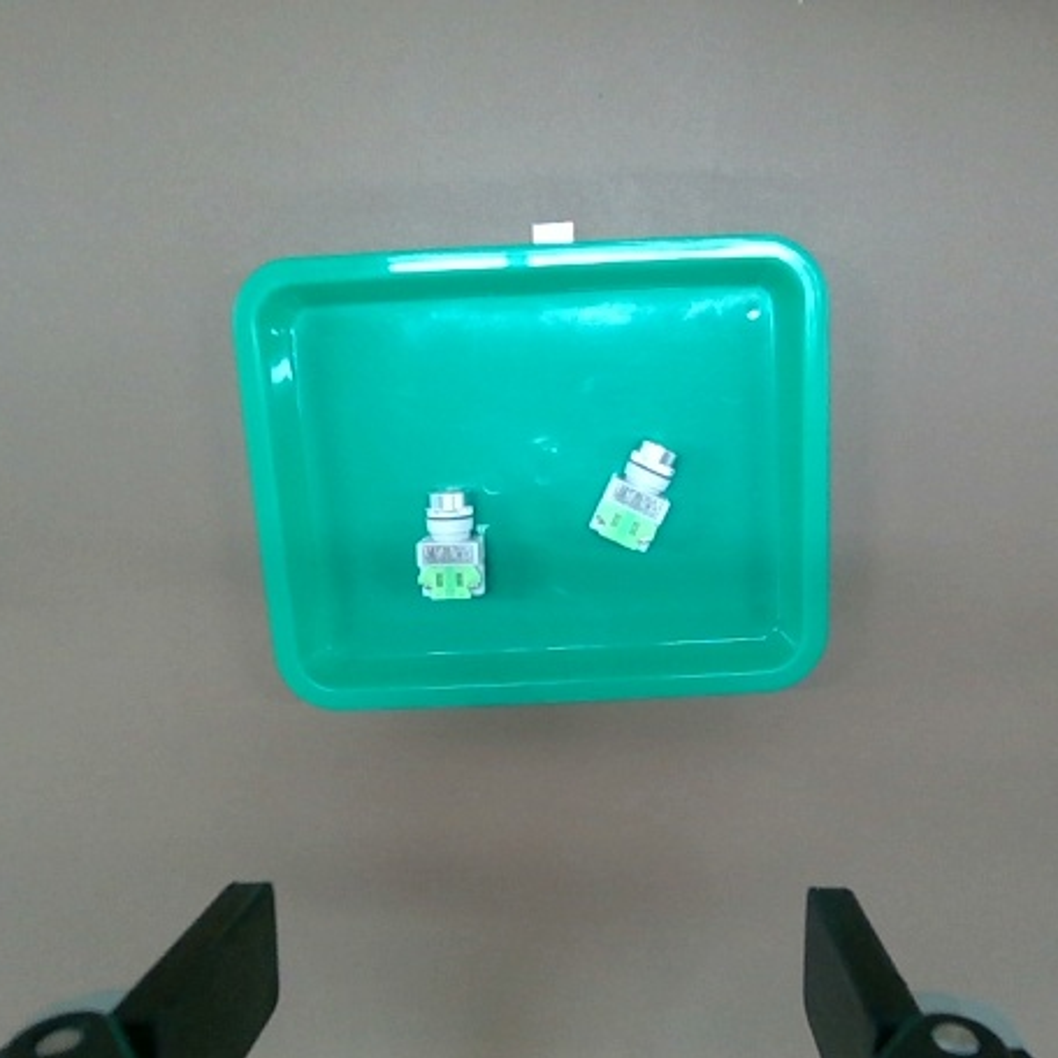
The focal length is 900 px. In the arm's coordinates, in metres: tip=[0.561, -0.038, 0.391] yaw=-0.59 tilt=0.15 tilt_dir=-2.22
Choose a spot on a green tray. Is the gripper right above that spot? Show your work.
Green tray: at (548, 349)
Where the gripper would land: (589, 518)
Error right in the picture ≈ -0.022 m
Error up in the picture ≈ 0.101 m
Picture right, in the arm's axes = (cos(yaw), sin(yaw)) = (cos(-0.59), sin(-0.59)) = (0.831, -0.556)
Picture up, in the arm's axes = (-sin(yaw), cos(yaw)) = (0.556, 0.831)
Move = error right × picture right + error up × picture up = -0.022 × (0.831, -0.556) + 0.101 × (0.556, 0.831) = (0.038, 0.096) m
Target = tip + move = (0.561, -0.038) + (0.038, 0.096) = (0.599, 0.058) m
Distance to move = √(0.038² + 0.096²) = 0.103 m
Lined up (within 0.02 m)? 0.103 ≥ 0.02, so no
